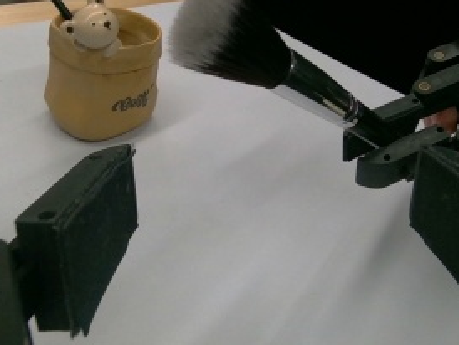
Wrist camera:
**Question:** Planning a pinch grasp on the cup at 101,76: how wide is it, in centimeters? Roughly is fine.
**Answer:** 7

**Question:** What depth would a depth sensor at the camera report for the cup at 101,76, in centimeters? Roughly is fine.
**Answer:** 24

